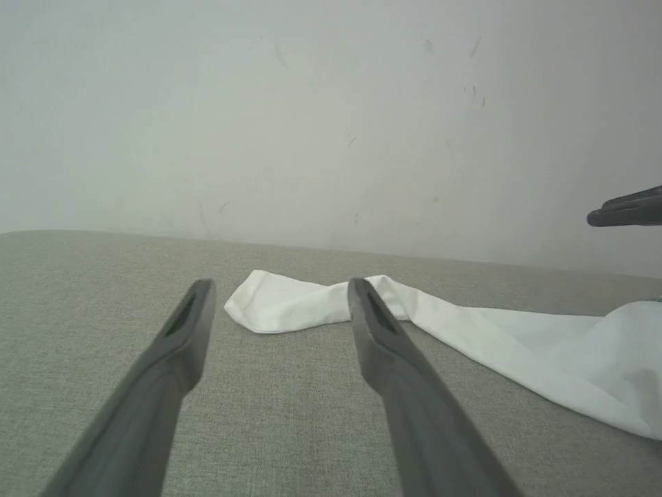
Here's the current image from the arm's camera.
Straight-line distance, the surface at <607, 391> to the surface at <194, 330>: 29.5 centimetres.
The surface at <607, 391> has a depth from the camera of 25.3 centimetres.
From the viewpoint of this photo, the surface at <76, 105> is 45.7 centimetres away.
In this image, the depth of the surface at <194, 330> is roughly 8.1 centimetres.
The surface at <340, 451> is at a depth of 20.2 centimetres.
The surface at <423, 402> is at a depth of 6.7 centimetres.
From the lens, the surface at <384, 371> is about 8.0 centimetres away.
